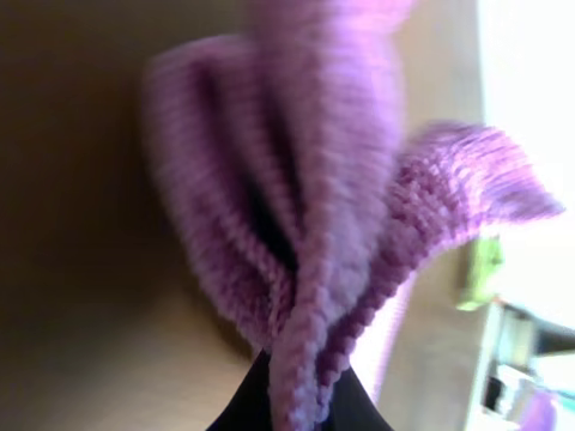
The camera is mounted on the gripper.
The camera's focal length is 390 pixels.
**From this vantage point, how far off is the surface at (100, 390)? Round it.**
0.10 m

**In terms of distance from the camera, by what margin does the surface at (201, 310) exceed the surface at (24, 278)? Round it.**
0.05 m

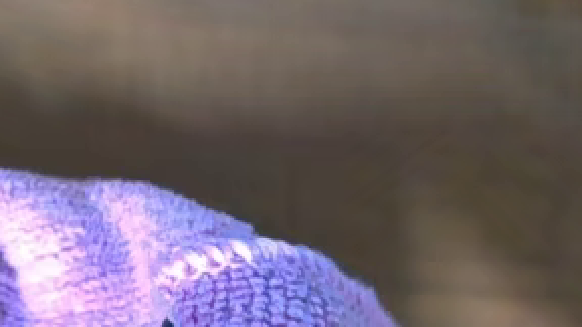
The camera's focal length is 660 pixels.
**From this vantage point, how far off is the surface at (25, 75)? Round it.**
0.37 m

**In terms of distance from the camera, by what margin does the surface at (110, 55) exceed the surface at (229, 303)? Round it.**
0.30 m

